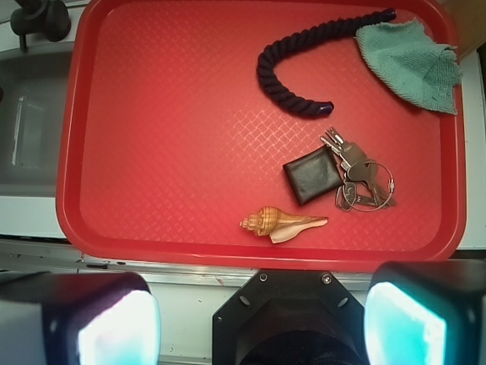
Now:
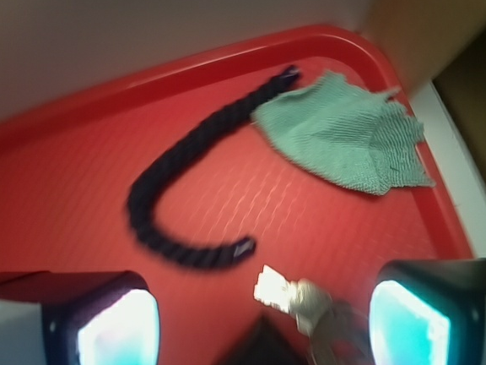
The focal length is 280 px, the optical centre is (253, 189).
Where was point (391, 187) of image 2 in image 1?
[428, 110]
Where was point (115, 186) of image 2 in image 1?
[252, 45]
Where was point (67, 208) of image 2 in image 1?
[216, 48]
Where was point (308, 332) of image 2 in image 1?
[346, 168]
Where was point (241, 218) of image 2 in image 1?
[327, 91]
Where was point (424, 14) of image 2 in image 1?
[484, 4]
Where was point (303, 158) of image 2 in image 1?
[380, 68]
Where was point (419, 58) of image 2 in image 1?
[474, 31]
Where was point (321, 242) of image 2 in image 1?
[372, 124]
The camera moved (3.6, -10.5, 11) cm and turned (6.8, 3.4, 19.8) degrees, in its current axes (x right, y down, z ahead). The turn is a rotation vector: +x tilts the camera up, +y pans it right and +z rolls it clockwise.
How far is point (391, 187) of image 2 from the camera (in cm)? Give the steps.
Same point in image 1: (428, 110)
Lens distortion: too large to triangulate
Depth ≈ 20.0 cm
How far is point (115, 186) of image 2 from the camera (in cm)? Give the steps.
Same point in image 1: (252, 45)
Lens distortion: small
With the camera's turn undone = (252, 45) rotated by (-6.8, -3.4, -19.8) degrees = (195, 94)
Disparity in y = 94 - 186 = -92 px
Pixels from centre = 94 - 189 = -95 px
Depth = (focal length × move down - pixels from centre × move ahead) / disparity = (280 × (-10.5) - (-95) × 11) / (-92) = (-2940 - (-1045)) / (-92) = -1895 / (-92) = 20.6 cm
